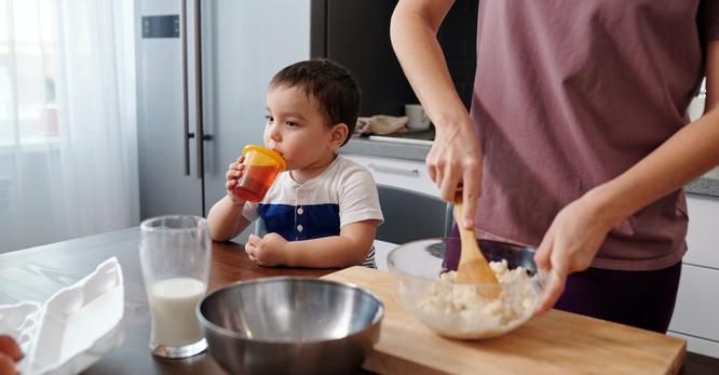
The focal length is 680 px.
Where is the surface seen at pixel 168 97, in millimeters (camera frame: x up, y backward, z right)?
(380, -2869, -808)

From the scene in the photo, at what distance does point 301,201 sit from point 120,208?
1.82 meters

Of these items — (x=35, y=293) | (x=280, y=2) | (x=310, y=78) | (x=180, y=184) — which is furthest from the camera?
(x=180, y=184)

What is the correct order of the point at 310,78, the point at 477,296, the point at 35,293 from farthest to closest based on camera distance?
the point at 310,78 > the point at 35,293 > the point at 477,296

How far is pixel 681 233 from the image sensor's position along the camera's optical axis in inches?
39.2

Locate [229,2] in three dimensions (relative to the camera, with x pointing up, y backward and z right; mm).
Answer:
(712, -2609, -502)

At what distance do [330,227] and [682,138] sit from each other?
2.54 ft

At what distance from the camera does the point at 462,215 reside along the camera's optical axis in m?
0.82

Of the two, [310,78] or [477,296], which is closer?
[477,296]

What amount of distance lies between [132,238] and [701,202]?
1.45m

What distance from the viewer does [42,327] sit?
0.73m

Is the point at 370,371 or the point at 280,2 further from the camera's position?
the point at 280,2

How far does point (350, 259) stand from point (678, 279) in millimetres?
543

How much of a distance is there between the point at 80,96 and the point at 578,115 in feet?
7.62

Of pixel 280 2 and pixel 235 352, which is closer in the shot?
pixel 235 352

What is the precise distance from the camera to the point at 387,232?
5.17 feet

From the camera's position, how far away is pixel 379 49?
109 inches

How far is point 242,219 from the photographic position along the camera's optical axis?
4.69ft

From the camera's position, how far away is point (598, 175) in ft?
3.08

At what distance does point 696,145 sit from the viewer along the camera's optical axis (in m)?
0.78

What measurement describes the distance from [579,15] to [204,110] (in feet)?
6.74

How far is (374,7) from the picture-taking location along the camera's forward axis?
269cm

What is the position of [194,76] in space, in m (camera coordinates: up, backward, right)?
(0.44, -2.69, -0.65)
